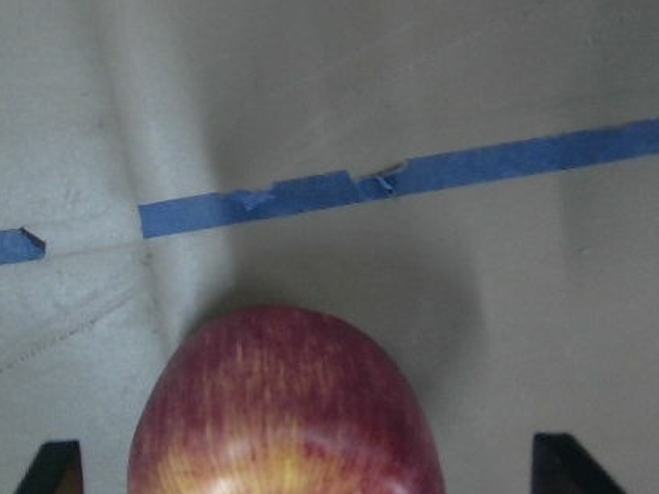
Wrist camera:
Input: Find the gripper displacement, left-right and up-down in the camera view, that aligns it with the red apple at (285, 448). Use meters.
Output: 0.004 left, then 0.004 up
Input: Guess how far the red apple at (285, 448) is from the lens. Use meters. Digits only.
Output: 0.154
